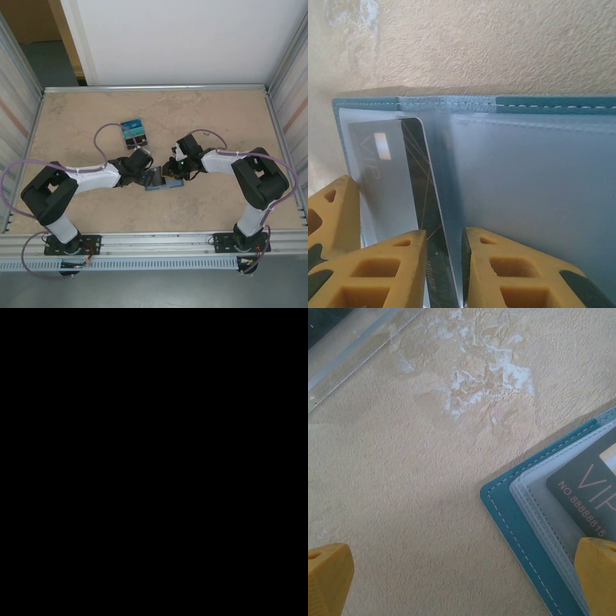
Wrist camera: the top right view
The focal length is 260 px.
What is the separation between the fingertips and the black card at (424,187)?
2.1 centimeters.

